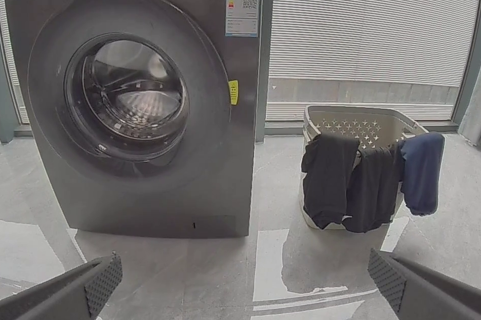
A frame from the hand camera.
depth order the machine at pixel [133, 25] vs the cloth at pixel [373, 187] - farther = cloth
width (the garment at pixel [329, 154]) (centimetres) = 11
